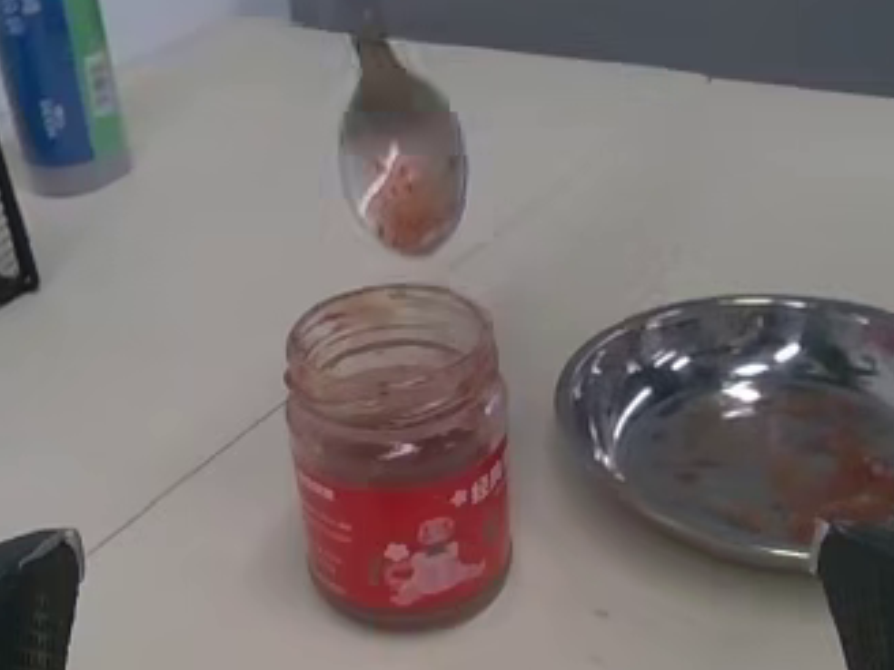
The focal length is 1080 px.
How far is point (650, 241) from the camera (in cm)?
47.6
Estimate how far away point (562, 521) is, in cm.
32.4
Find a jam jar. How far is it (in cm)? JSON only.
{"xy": [396, 385], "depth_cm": 25.4}
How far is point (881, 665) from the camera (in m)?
0.087
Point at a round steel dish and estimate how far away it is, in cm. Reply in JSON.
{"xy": [753, 420], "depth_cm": 34.7}
